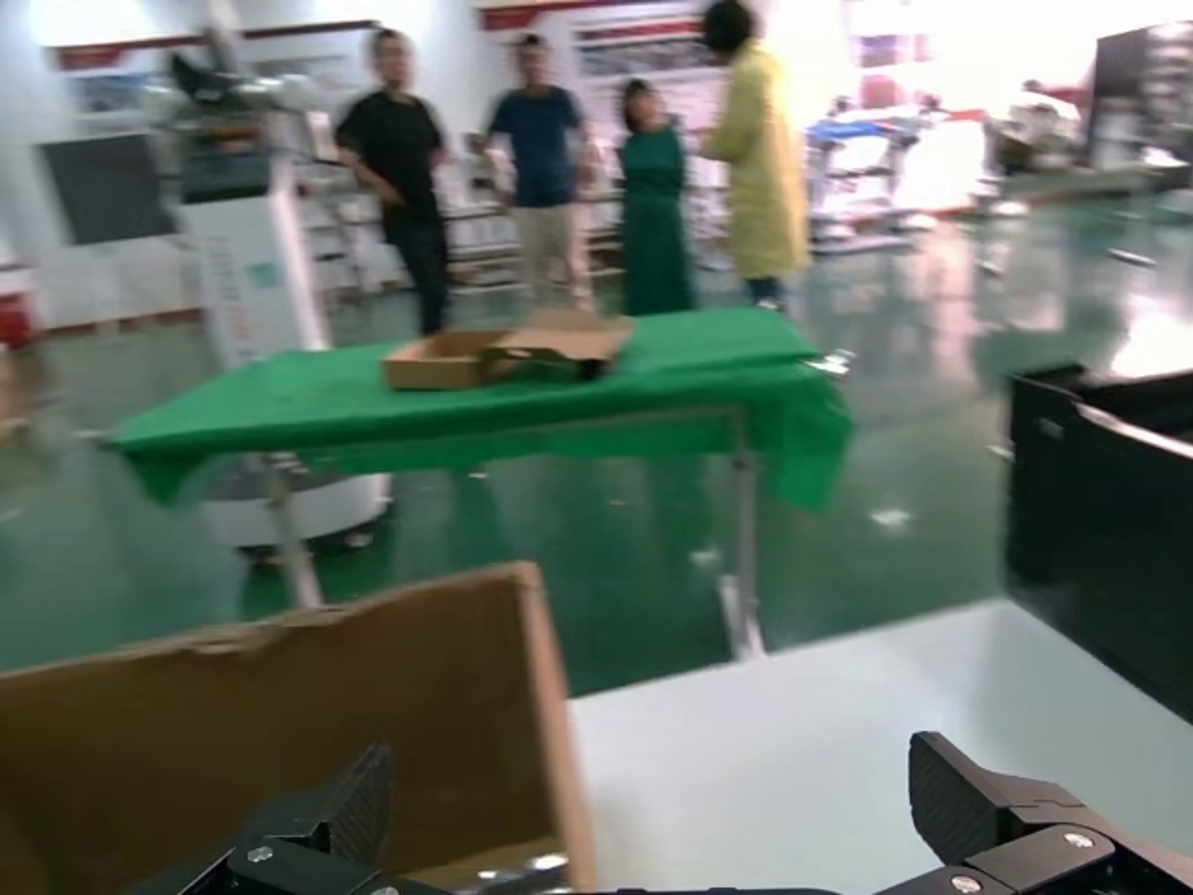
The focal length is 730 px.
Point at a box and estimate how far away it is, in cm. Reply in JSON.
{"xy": [578, 344], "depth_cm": 119.8}
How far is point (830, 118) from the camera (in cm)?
599.7
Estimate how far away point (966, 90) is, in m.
6.072
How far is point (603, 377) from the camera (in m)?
1.155
